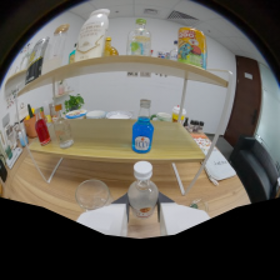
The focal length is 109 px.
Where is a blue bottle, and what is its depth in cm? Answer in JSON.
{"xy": [143, 134], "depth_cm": 18.9}
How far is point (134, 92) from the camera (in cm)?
181.8
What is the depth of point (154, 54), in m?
1.425
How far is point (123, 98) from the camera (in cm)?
185.7
